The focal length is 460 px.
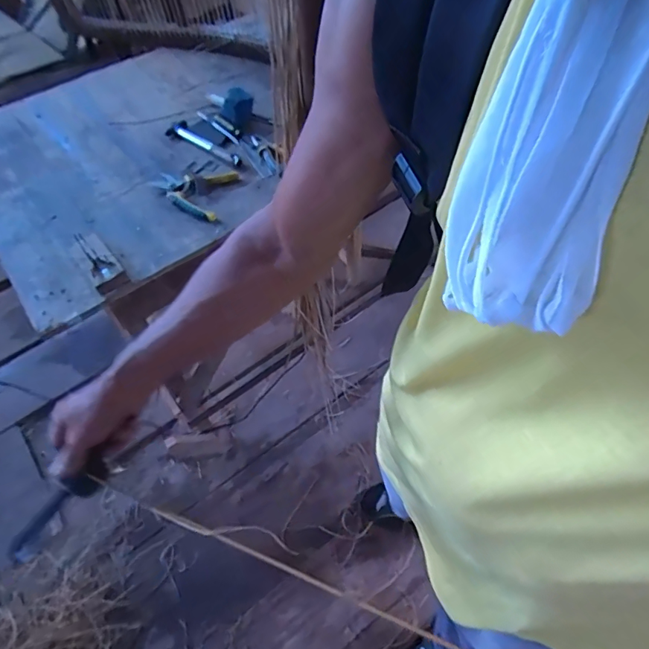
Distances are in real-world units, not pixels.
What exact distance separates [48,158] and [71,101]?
0.498ft

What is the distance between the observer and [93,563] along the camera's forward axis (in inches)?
45.84

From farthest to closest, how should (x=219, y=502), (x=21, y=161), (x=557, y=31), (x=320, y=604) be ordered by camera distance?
(x=219, y=502), (x=320, y=604), (x=21, y=161), (x=557, y=31)

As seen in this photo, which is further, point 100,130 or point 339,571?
point 339,571

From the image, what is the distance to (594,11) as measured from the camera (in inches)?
5.19

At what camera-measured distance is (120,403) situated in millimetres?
482

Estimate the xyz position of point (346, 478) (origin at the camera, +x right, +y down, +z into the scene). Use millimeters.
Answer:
(61, 432, 1273)

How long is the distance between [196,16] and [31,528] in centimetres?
155.8

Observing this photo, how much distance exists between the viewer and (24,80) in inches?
71.67

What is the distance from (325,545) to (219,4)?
1544 mm

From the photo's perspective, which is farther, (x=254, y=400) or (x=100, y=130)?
(x=254, y=400)

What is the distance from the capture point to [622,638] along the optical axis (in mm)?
413

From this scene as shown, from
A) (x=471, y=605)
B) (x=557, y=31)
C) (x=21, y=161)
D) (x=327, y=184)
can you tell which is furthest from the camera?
(x=21, y=161)

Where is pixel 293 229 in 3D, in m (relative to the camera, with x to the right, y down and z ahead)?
(-0.024, -0.074, 0.357)

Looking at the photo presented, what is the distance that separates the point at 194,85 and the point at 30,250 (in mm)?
571

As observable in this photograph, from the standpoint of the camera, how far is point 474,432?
30.4 cm

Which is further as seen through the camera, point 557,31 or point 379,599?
point 379,599

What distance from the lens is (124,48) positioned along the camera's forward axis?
1274mm

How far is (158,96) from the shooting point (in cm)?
107.0

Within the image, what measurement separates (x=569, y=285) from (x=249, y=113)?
0.94m

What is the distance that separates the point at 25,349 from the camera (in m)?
1.47

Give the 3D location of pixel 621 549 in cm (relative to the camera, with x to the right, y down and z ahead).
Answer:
(15.9, 12.1, 24.5)

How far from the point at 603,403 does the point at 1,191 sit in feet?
3.61
